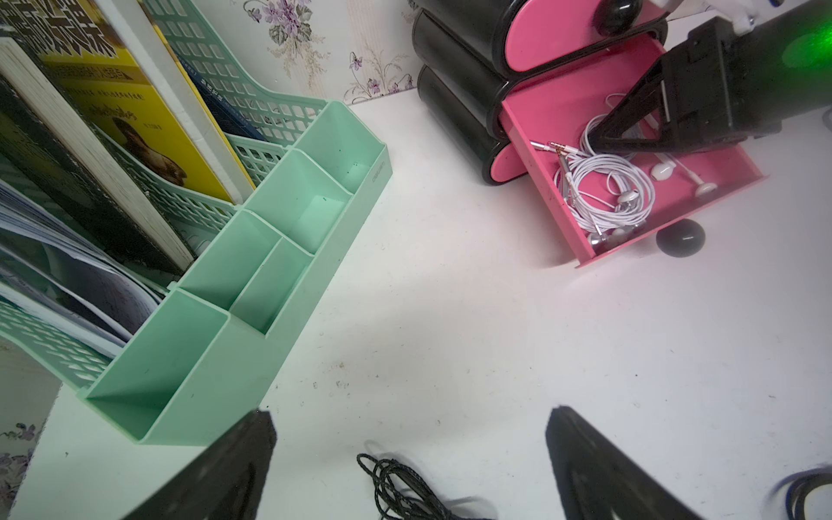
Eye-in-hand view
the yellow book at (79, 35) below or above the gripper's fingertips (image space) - Above
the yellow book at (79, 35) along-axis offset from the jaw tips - 219 mm
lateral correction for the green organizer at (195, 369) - Left
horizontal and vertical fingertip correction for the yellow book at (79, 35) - 263 mm left; 131 mm up
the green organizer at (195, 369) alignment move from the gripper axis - 141 mm left; 60 mm down
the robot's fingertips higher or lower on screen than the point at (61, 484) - Higher
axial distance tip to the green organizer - 77 mm
